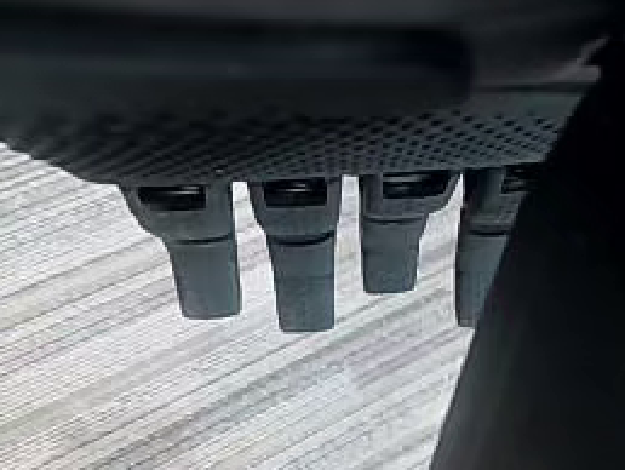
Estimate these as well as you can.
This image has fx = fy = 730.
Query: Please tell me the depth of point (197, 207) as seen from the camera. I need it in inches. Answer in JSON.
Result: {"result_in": 5.2}
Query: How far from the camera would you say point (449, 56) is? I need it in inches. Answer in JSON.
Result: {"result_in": 2.4}
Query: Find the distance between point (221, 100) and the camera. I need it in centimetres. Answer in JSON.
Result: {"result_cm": 7.0}
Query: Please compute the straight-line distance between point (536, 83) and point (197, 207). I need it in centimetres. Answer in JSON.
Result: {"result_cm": 7.7}
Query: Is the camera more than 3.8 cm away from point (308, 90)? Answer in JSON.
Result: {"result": true}
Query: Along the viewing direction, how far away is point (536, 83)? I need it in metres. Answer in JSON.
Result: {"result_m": 0.067}
